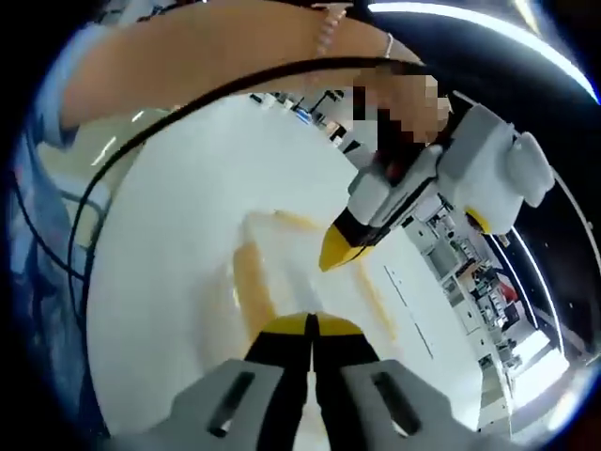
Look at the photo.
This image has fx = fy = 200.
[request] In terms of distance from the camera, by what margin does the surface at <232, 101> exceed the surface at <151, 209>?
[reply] 0.502 m
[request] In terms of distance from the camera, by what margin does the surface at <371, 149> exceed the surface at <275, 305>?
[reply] 2.635 m
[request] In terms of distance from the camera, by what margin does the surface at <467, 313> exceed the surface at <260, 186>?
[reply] 1.184 m
